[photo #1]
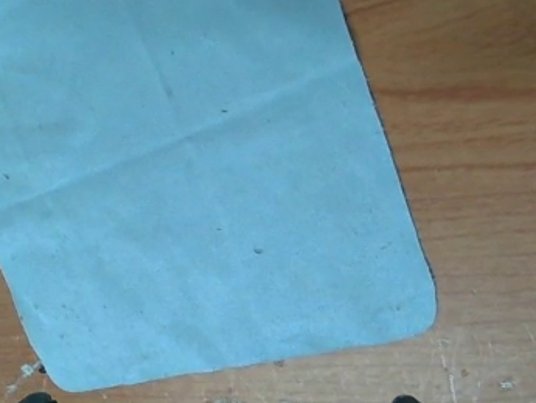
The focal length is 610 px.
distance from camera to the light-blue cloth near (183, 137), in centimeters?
Around 17.7 centimetres

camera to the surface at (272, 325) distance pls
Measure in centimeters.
Around 18.6 centimetres

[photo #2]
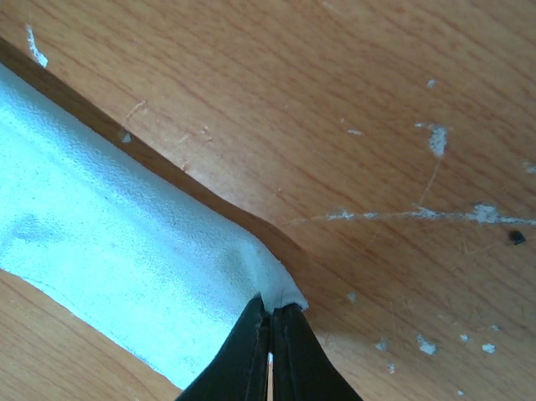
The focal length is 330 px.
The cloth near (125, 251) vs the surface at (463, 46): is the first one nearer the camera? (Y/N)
N

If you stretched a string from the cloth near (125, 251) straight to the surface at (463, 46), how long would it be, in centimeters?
Around 10.2 centimetres

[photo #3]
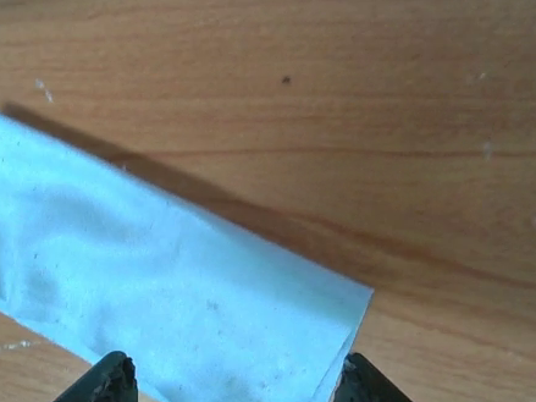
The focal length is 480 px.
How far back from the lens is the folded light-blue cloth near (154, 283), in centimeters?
Around 15.1 centimetres

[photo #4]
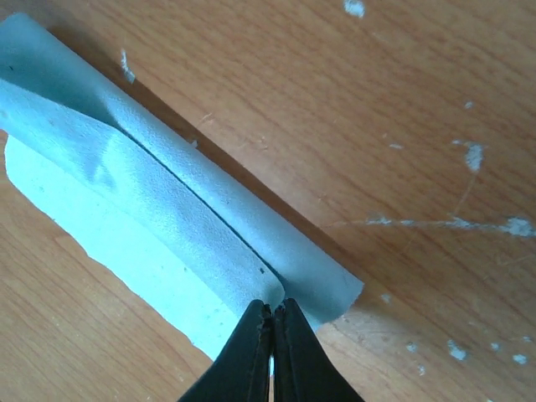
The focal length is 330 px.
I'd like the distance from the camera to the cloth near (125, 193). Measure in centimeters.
Around 10.9 centimetres

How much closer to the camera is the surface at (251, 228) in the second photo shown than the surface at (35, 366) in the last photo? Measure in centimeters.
7.5 centimetres

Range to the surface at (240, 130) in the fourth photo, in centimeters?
Around 10.0 centimetres

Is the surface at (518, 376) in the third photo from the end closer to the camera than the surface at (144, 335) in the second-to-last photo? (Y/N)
Y

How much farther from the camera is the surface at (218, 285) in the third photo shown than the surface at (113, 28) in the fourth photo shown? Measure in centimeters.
4.0 centimetres

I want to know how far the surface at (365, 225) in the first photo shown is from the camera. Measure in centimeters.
Around 16.9 centimetres

